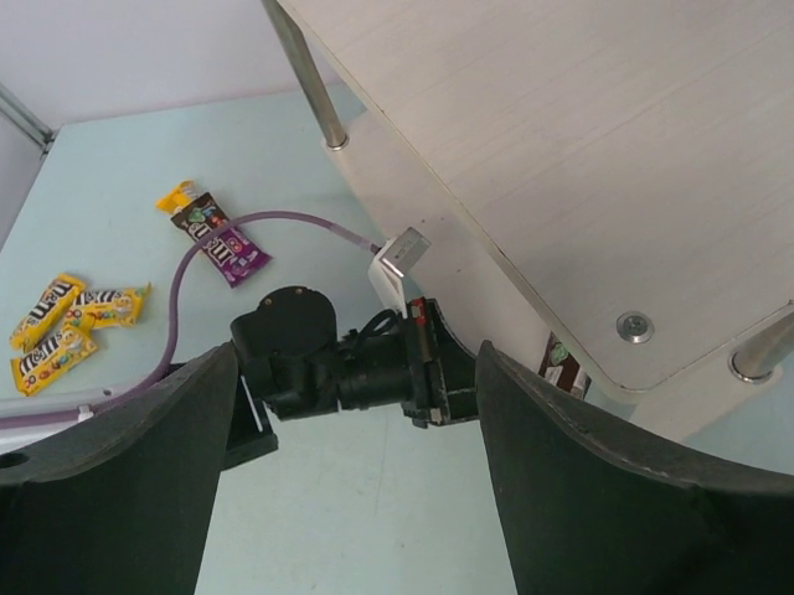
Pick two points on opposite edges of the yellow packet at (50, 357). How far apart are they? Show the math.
Actual size ~ 11.8 cm
Edge pixels: (14, 382), (86, 334)
Size in the image = sqrt((86 - 14)**2 + (382 - 334)**2) = 87 px
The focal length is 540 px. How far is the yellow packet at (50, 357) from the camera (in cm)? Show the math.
Depth = focal length * actual size / size in the image = 540 * 11.8 / 87 = 73.2 cm
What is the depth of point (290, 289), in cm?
36.9
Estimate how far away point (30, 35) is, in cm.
80.9
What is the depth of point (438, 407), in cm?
41.0
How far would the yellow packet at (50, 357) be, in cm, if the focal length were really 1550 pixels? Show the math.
Depth = focal length * actual size / size in the image = 1550 * 11.8 / 87 = 210.2 cm
